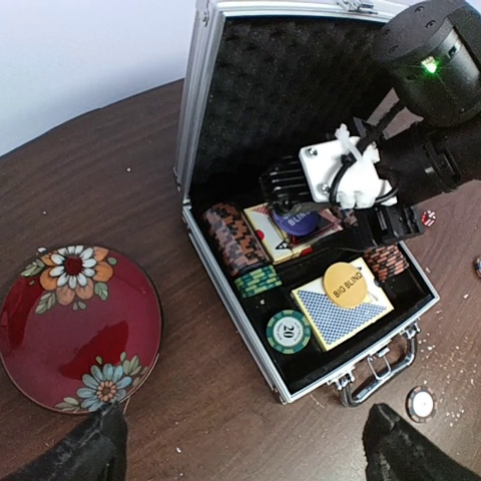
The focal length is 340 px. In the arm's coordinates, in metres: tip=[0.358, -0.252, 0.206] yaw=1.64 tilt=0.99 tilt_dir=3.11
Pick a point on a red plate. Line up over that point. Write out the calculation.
Red plate: at (78, 326)
Where the gripper would land: (211, 433)
Offset right in the image ≈ -0.124 m
Offset up in the image ≈ 0.083 m
Image right, in the arm's axes = (cos(yaw), sin(yaw)) = (cos(1.64), sin(1.64)) = (-0.069, 0.998)
Image up, in the arm's axes = (-sin(yaw), cos(yaw)) = (-0.998, -0.069)
Move = offset right × image right + offset up × image up = -0.124 × (-0.069, 0.998) + 0.083 × (-0.998, -0.069) = (-0.074, -0.129) m
Target = tip + move = (0.358, -0.252) + (-0.074, -0.129) = (0.284, -0.381) m
Length of the move = √((-0.074)² + (-0.129)²) = 0.149 m
Lined up before the move (within 0.02 m)? 0.149 ≥ 0.02, so no
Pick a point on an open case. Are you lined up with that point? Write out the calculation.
Open case: at (304, 90)
Where the gripper would land: (211, 433)
Offset right in the image ≈ 0.056 m
Offset up in the image ≈ 0.249 m
Image right, in the arm's axes = (cos(yaw), sin(yaw)) = (cos(1.64), sin(1.64)) = (-0.069, 0.998)
Image up, in the arm's axes = (-sin(yaw), cos(yaw)) = (-0.998, -0.069)
Move = offset right × image right + offset up × image up = 0.056 × (-0.069, 0.998) + 0.249 × (-0.998, -0.069) = (-0.252, 0.039) m
Target = tip + move = (0.358, -0.252) + (-0.252, 0.039) = (0.106, -0.213) m
Length of the move = √((-0.252)² + 0.039²) = 0.255 m
Lined up (within 0.02 m)? 0.255 ≥ 0.02, so no
